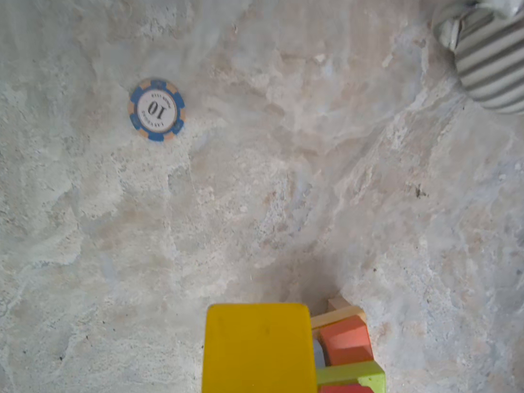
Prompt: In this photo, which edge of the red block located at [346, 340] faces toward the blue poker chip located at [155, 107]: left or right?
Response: left

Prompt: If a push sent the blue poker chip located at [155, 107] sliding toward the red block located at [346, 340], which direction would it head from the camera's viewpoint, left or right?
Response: right

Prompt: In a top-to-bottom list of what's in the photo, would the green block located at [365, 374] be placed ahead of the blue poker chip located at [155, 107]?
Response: no

